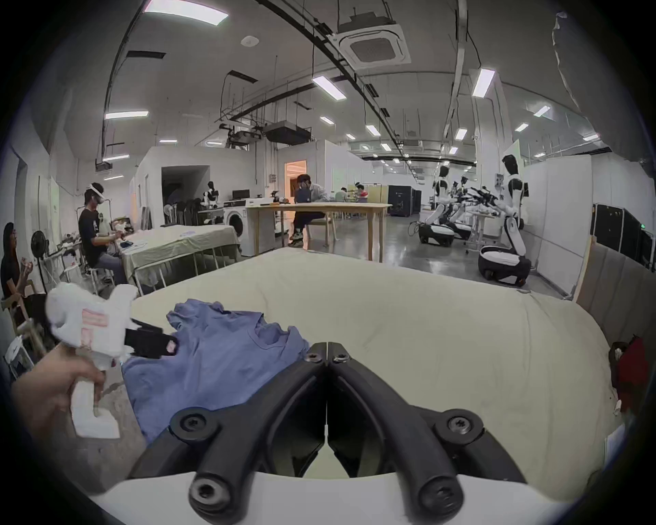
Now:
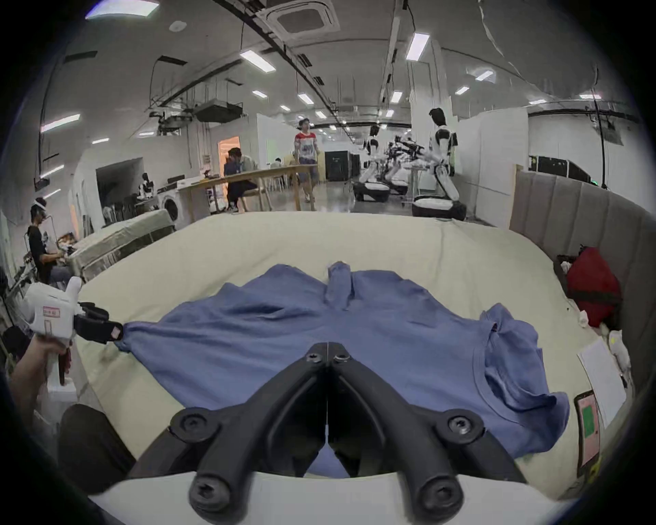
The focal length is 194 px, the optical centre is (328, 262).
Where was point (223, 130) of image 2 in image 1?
[291, 152]
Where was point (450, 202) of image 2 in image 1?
[517, 257]
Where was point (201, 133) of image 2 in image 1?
[269, 152]
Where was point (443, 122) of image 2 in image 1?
[515, 170]
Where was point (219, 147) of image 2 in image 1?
[285, 169]
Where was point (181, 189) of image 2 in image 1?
[249, 208]
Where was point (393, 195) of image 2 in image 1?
[456, 239]
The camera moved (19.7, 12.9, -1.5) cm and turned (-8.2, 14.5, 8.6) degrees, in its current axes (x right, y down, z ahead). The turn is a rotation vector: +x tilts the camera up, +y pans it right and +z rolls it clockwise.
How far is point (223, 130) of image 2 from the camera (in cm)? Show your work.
Match in image 1: (291, 152)
Lens distortion: too large to triangulate
Depth by eye ≈ 563.8 cm
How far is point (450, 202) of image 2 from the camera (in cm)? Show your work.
Match in image 1: (517, 257)
Lens distortion: too large to triangulate
Depth by eye ≈ 201.3 cm
